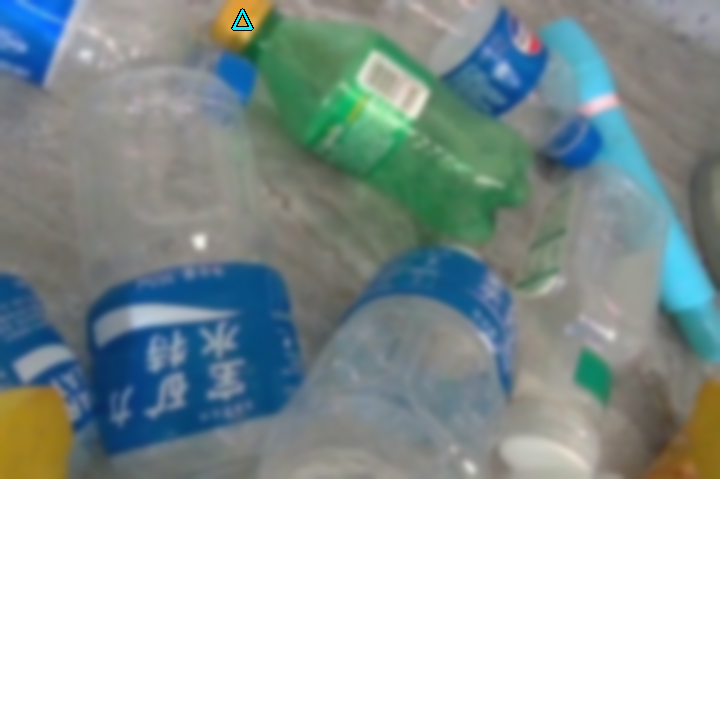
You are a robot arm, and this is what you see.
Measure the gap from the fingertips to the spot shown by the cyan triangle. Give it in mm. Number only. 207
